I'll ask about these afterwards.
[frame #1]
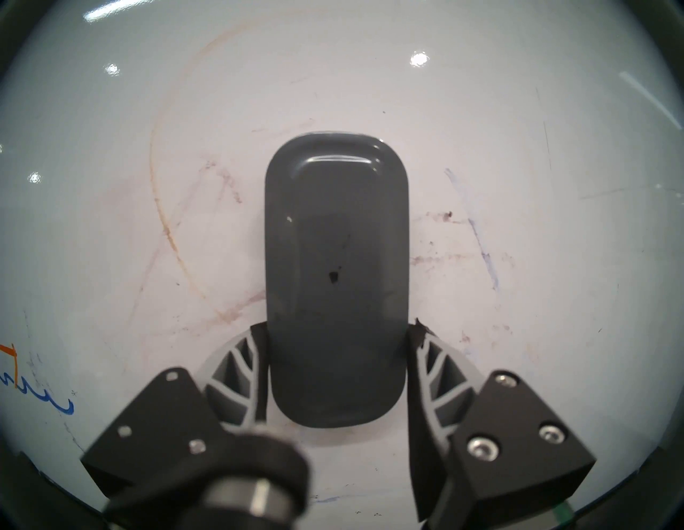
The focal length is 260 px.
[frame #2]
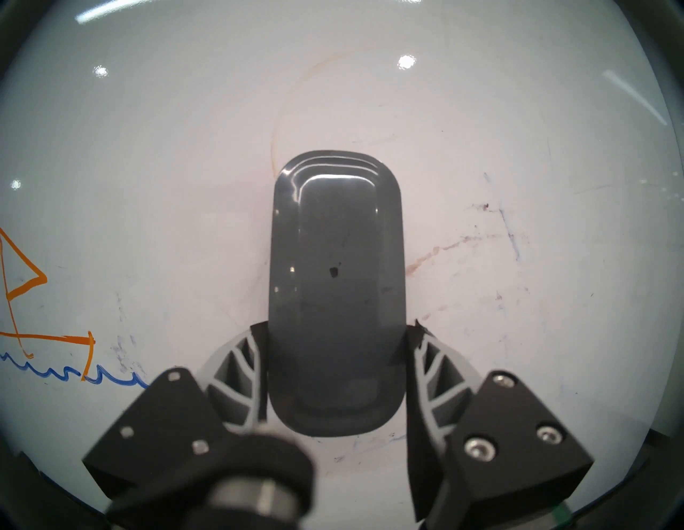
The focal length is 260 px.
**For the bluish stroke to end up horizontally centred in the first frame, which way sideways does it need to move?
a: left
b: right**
a: left

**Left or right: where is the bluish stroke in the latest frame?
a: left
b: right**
a: left

